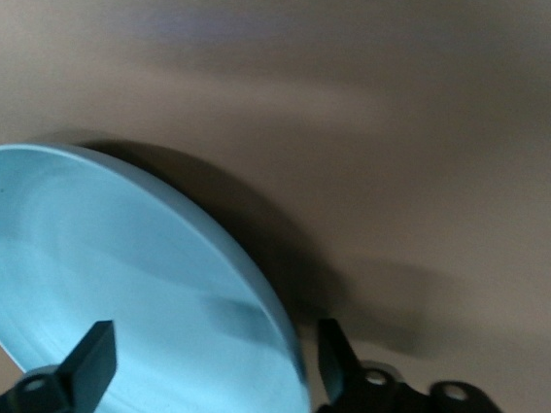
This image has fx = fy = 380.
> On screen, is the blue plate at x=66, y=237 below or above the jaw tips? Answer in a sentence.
The blue plate at x=66, y=237 appears above the jaw tips in the image.
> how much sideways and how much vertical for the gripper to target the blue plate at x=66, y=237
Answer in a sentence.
Go 8 centimeters to the left and 3 centimeters up.
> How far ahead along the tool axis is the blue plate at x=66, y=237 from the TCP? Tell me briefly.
Close to 3 centimeters.
